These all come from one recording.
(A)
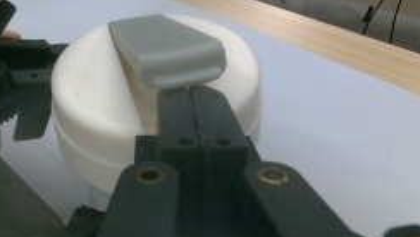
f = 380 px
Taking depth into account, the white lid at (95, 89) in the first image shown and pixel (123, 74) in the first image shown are 13 mm apart.
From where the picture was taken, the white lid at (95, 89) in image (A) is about 106 mm away.
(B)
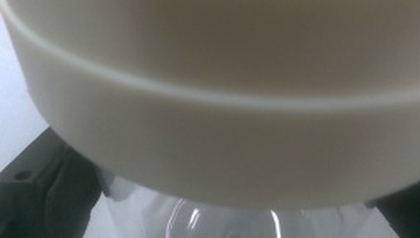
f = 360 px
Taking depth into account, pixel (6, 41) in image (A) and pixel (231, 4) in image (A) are 346 mm apart.
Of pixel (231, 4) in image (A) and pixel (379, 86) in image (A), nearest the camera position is pixel (379, 86) in image (A).
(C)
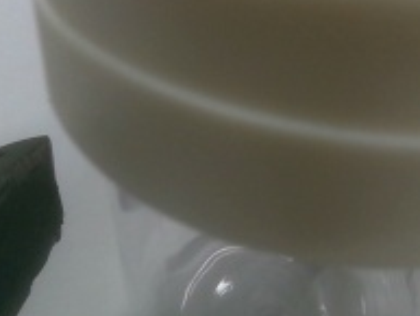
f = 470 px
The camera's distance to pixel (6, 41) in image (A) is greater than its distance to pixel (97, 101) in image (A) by 66 mm.
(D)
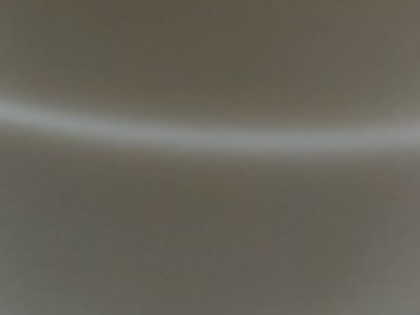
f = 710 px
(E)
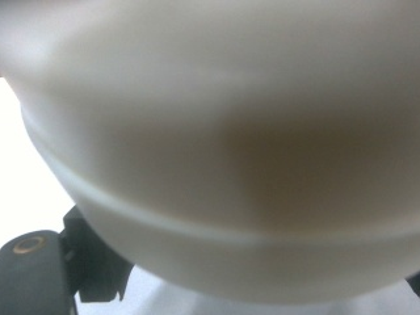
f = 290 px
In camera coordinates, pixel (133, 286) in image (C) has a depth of 145 mm.
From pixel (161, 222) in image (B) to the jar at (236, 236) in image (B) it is 26 mm.
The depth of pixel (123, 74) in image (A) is 115 mm.
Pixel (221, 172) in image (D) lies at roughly 40 mm from the camera.
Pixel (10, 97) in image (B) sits 184 mm from the camera.
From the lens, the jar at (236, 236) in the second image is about 115 mm away.
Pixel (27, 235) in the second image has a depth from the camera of 66 mm.
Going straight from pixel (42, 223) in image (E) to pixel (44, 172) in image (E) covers 39 mm.
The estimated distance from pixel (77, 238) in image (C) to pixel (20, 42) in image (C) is 130 mm.
